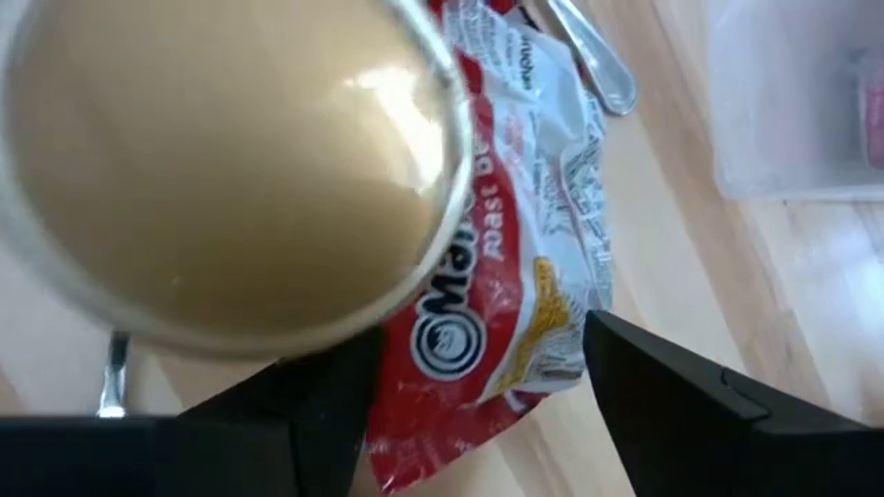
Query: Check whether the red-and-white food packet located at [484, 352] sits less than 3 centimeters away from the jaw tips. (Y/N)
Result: Y
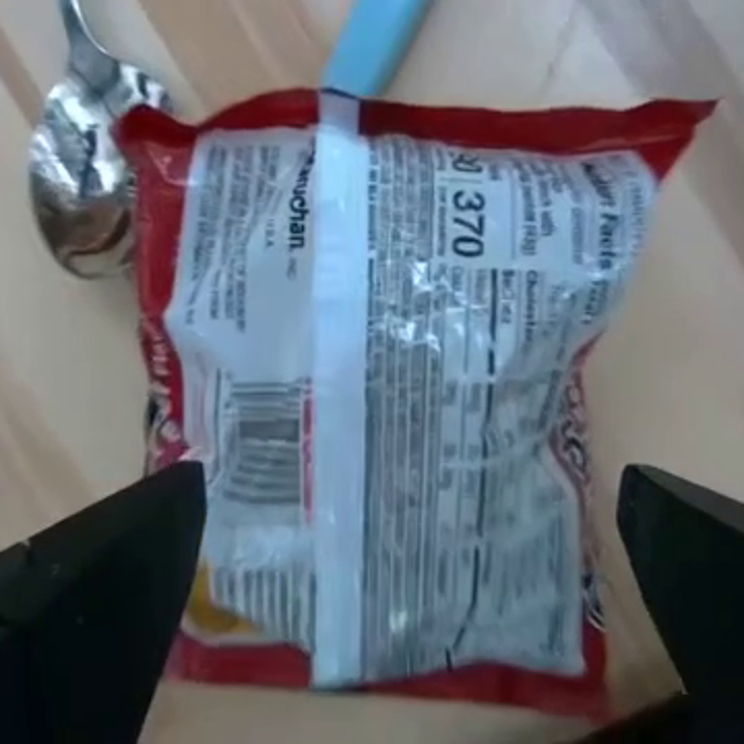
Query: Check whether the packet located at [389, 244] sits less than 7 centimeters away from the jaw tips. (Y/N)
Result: Y
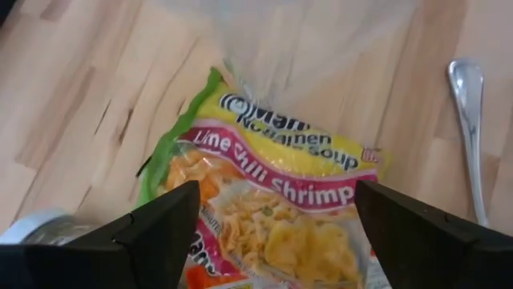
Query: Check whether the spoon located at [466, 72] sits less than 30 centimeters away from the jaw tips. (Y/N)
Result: Y
